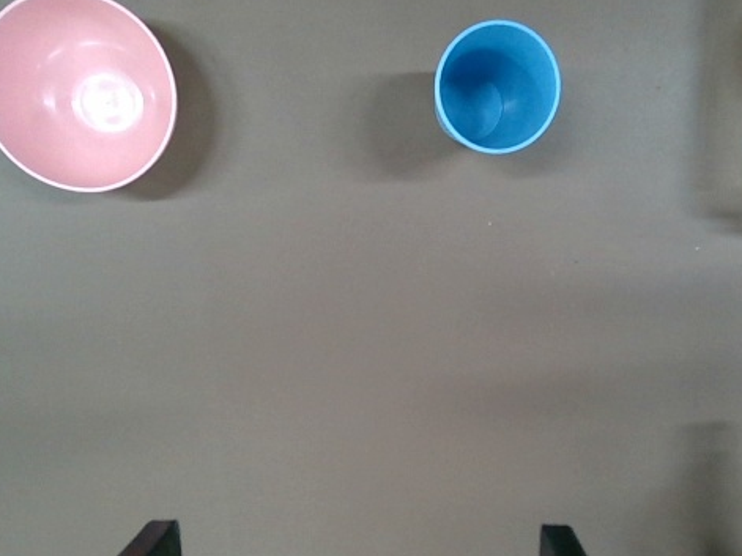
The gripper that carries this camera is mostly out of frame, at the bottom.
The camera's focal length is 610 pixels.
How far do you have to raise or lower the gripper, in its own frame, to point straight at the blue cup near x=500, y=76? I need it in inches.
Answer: Up by 8.3 in.
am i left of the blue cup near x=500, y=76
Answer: Yes.
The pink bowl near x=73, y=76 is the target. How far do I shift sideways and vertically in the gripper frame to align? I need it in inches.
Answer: Left by 9.4 in and up by 8.1 in.
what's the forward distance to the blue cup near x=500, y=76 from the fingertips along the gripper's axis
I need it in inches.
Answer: Around 13.3 in.
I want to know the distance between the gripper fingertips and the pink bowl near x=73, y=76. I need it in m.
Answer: Around 0.448 m.
